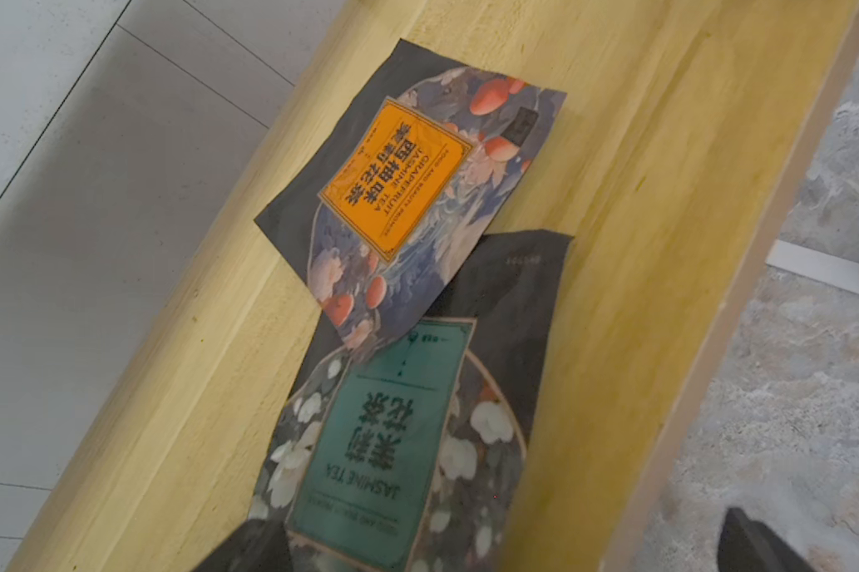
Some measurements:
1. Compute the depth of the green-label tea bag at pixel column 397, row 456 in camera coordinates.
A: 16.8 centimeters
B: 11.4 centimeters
B
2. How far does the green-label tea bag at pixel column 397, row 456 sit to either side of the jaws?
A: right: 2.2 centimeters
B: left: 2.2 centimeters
B
